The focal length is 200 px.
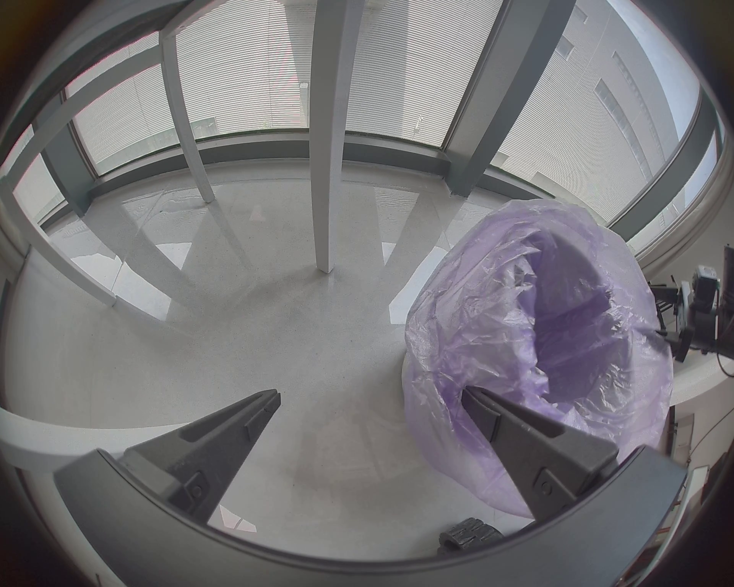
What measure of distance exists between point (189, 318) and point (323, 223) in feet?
0.915

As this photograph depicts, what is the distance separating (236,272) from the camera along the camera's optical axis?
0.315 metres

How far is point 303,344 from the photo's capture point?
28.8 centimetres

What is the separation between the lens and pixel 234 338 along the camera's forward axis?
27.1cm

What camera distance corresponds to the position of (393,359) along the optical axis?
0.301 metres

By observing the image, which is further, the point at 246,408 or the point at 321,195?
the point at 321,195

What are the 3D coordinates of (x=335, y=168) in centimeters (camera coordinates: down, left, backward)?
(-12.8, 3.1, -18.0)

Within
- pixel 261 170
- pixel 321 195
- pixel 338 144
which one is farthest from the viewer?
pixel 261 170

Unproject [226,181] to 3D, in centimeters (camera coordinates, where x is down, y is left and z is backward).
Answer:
(-29.3, 36.1, -40.4)

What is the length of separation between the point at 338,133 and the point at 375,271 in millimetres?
241

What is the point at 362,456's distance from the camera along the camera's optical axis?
0.228 metres

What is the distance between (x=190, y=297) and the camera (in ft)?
0.918

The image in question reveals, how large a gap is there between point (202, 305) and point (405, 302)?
35.7cm

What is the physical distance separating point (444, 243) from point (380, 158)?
0.315 m

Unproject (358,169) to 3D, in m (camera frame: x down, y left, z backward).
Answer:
(-0.345, 0.019, -0.494)

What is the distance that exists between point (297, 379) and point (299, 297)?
130 millimetres

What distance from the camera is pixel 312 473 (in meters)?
0.203

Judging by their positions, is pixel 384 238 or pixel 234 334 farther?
pixel 384 238

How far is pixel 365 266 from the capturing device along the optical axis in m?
0.363

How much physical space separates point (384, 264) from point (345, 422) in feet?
0.898

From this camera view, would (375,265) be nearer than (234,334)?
No

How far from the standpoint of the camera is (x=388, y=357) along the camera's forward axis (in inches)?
11.85

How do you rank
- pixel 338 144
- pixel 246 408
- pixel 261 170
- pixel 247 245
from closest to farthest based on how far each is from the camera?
pixel 246 408, pixel 338 144, pixel 247 245, pixel 261 170
